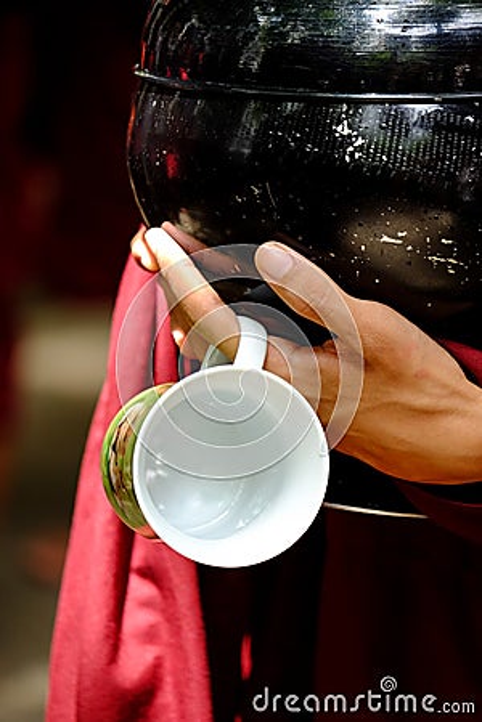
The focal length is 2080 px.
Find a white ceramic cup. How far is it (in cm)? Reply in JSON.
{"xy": [232, 461], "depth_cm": 87.6}
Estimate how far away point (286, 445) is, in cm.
86.7
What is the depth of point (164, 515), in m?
0.865
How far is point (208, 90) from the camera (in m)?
0.876
